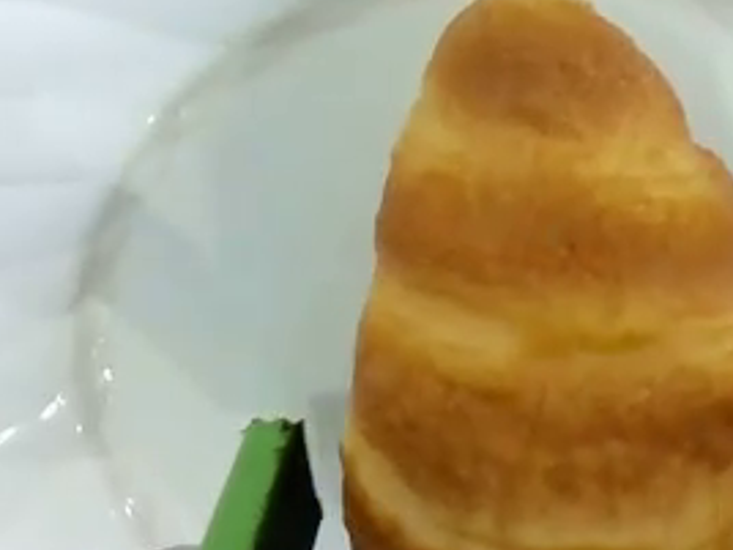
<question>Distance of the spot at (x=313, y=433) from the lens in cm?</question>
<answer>16.3</answer>
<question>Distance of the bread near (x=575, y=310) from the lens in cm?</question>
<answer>11.1</answer>
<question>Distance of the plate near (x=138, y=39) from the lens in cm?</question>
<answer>12.7</answer>
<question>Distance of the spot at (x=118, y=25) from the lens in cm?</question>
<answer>12.6</answer>
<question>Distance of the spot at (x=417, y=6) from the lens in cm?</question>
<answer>12.6</answer>
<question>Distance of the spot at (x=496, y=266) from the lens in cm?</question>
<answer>11.2</answer>
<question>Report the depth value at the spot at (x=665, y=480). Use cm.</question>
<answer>11.4</answer>
